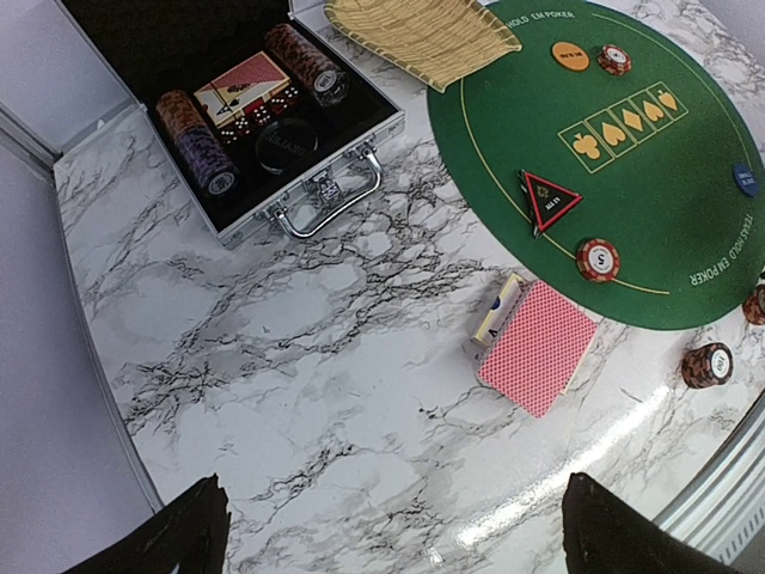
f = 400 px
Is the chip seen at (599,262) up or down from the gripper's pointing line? Down.
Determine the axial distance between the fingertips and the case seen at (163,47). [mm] 312 mm.
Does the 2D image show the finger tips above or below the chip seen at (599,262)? Below.
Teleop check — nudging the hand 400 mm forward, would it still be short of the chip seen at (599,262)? No.
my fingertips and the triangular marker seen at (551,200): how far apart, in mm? 327 mm.
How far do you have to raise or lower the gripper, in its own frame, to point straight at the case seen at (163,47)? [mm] Up by 182 mm.
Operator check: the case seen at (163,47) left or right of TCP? Left.
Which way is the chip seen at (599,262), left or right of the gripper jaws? Right.
